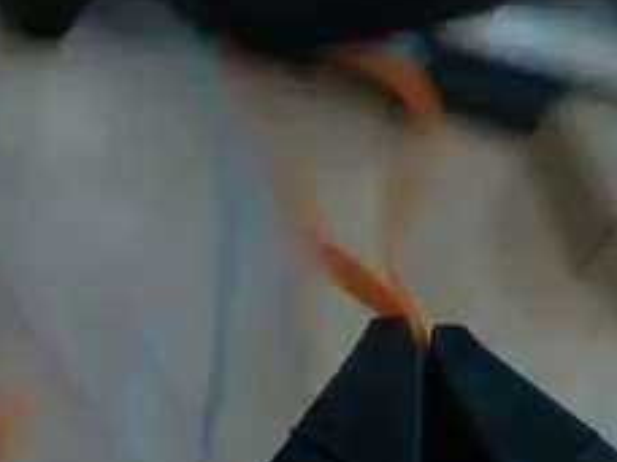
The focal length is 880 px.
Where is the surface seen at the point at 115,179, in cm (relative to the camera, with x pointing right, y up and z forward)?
(-9.5, 2.5, 43.3)

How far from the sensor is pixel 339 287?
43.4 cm

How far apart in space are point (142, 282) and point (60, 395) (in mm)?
70

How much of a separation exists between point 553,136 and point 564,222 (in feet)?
0.19

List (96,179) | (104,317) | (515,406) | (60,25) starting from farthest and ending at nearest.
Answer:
1. (96,179)
2. (104,317)
3. (60,25)
4. (515,406)

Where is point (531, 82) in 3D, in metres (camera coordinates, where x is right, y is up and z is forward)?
(0.157, 0.104, 0.608)

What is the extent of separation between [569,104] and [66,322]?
0.33m

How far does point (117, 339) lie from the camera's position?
0.37 metres

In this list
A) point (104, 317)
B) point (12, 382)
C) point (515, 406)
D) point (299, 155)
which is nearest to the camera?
point (515, 406)

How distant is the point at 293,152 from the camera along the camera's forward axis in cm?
49.4

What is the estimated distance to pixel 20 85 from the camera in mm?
457

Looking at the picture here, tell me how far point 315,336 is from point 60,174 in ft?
0.48

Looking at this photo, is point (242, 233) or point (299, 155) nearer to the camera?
point (242, 233)

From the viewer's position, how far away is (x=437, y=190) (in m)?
0.52

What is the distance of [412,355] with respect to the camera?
9.3cm

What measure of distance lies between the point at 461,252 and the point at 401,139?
9.2 centimetres

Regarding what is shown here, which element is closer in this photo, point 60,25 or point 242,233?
point 60,25

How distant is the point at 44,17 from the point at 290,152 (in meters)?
0.29

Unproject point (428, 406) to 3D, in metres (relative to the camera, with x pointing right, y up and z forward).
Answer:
(0.012, -0.017, 0.085)

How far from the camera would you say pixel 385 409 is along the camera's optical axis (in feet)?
0.26

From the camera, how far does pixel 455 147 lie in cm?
55.2

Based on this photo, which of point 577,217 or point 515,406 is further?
point 577,217

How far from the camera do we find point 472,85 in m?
0.58
